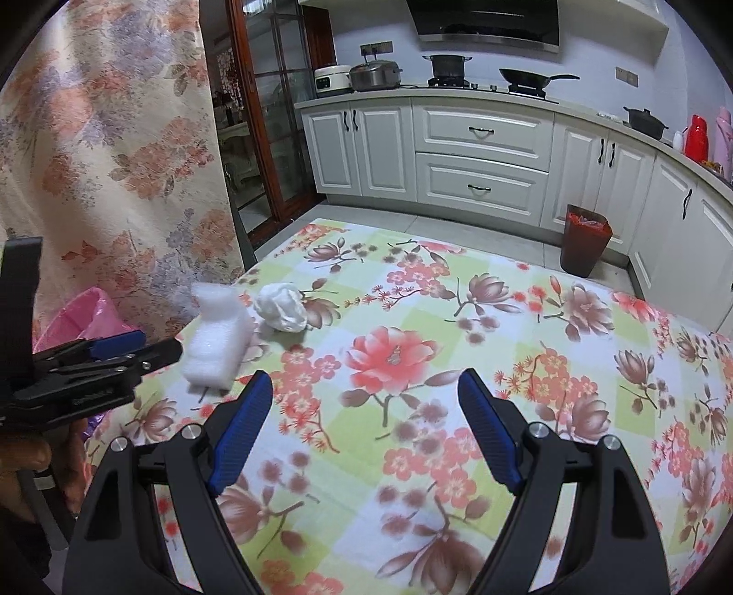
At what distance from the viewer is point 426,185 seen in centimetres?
151.7

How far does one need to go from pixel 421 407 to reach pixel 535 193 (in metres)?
1.452

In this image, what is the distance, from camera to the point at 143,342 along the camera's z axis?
0.664ft

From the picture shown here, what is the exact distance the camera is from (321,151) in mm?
1680

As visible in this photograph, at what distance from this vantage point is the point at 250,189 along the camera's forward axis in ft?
7.267

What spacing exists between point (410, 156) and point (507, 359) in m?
1.496

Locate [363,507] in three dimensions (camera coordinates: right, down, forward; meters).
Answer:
(-0.001, 0.140, 0.154)

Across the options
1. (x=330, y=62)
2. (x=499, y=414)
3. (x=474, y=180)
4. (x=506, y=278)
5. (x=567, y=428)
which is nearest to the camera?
(x=499, y=414)

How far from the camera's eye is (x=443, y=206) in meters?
1.548

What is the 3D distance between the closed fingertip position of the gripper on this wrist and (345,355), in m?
0.127

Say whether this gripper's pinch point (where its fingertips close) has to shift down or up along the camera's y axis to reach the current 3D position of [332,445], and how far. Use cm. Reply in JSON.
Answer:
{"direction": "down", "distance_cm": 7.2}

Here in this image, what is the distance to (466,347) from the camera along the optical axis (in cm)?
24.2

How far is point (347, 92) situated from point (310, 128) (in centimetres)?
35.3

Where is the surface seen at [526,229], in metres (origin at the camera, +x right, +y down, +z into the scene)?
(0.912, -0.403, 1.380)

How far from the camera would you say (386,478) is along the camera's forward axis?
0.168 meters

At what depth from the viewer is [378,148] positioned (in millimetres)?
1492

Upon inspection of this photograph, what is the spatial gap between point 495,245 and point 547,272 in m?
1.227

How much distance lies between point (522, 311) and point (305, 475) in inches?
9.97

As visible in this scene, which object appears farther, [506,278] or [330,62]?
[330,62]

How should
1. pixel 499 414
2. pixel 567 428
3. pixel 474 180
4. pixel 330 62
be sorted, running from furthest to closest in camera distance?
pixel 330 62, pixel 474 180, pixel 567 428, pixel 499 414

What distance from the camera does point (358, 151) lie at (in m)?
1.569

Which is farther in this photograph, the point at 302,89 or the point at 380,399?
the point at 302,89

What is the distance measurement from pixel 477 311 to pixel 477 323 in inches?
0.64

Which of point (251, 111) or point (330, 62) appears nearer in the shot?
point (251, 111)

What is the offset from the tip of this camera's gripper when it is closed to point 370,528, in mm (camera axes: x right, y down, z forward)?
(2, 114, 13)

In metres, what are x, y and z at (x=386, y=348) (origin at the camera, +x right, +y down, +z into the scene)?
(0.019, 0.043, 0.255)

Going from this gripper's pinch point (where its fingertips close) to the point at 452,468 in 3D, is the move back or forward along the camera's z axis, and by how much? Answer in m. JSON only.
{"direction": "forward", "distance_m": 0.037}
